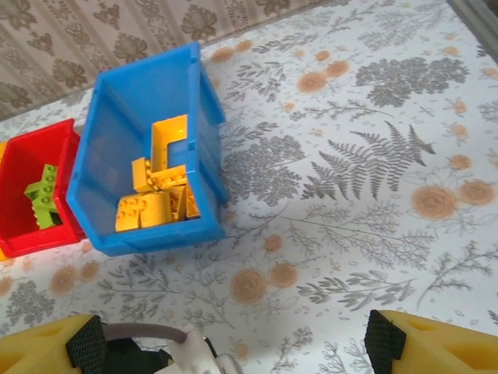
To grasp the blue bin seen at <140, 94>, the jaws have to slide left.
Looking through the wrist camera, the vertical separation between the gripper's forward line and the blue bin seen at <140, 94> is 13 mm up.
